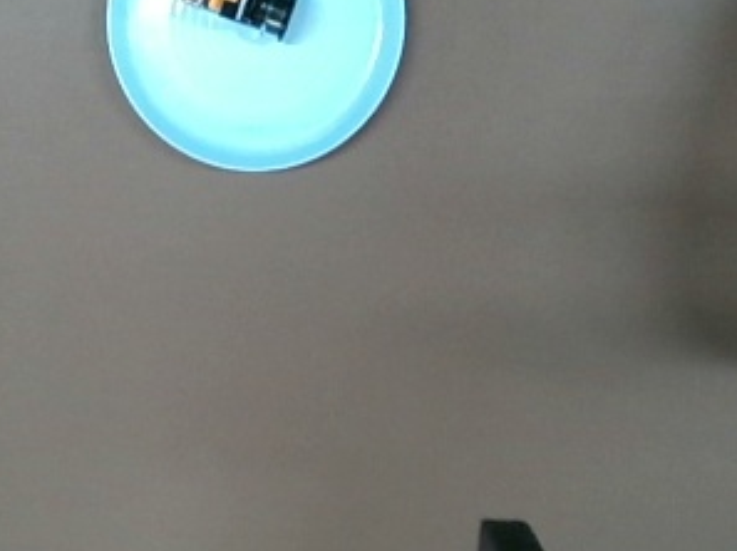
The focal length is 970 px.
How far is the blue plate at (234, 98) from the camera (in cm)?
60.3
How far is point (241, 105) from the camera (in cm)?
61.4
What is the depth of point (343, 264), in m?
0.631
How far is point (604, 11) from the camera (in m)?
0.598
